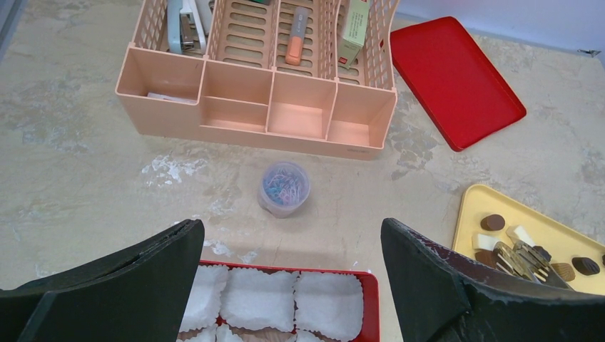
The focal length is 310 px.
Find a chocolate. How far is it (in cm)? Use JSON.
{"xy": [492, 222], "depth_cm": 45.0}
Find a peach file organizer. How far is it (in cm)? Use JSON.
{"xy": [314, 107], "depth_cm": 43.4}
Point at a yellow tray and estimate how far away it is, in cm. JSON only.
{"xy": [566, 244], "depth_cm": 48.8}
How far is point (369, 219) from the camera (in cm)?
42.6
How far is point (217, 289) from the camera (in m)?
0.33
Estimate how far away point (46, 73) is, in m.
0.39
